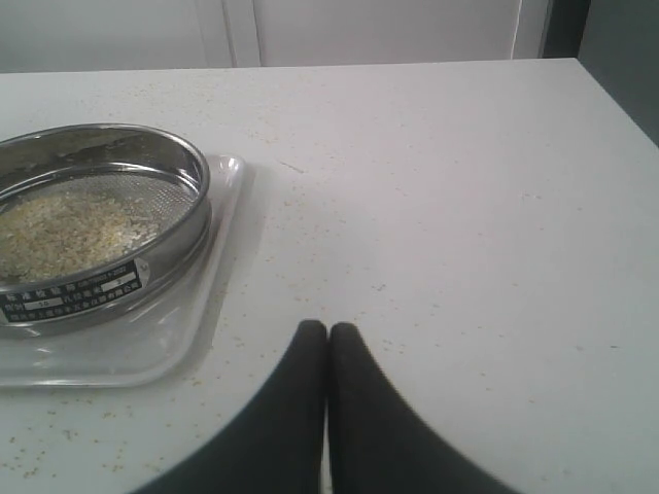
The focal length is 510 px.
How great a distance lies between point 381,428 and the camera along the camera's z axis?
0.246 feet

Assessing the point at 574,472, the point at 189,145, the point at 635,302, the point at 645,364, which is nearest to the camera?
the point at 574,472

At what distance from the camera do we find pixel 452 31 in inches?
33.63

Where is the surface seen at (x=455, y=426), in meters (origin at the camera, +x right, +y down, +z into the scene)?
(0.072, 0.114, 0.280)

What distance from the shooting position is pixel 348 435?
0.074 m

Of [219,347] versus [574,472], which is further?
[219,347]

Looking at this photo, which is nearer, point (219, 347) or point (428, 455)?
point (428, 455)

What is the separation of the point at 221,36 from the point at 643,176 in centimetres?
67.5

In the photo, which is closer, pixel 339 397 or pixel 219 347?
pixel 339 397

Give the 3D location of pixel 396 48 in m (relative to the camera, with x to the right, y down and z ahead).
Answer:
(0.124, -0.291, 0.875)

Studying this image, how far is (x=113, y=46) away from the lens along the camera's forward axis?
88.4 cm

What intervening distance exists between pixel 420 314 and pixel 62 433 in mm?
226

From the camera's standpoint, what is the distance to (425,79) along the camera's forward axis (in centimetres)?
64.3

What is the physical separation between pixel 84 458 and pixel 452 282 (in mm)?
251

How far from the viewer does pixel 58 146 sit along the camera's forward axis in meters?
0.461

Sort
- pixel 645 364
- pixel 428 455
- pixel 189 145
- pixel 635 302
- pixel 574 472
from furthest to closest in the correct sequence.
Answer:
1. pixel 189 145
2. pixel 635 302
3. pixel 645 364
4. pixel 574 472
5. pixel 428 455

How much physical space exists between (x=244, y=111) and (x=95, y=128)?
0.183 m

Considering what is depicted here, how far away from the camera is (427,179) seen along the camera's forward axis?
1.532ft

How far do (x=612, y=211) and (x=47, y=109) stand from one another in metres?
0.624

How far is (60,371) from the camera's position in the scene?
0.321 meters

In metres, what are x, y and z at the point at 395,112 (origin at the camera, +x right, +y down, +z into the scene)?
(0.081, -0.120, 0.576)

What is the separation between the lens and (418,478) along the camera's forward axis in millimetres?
62

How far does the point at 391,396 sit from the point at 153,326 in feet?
0.961
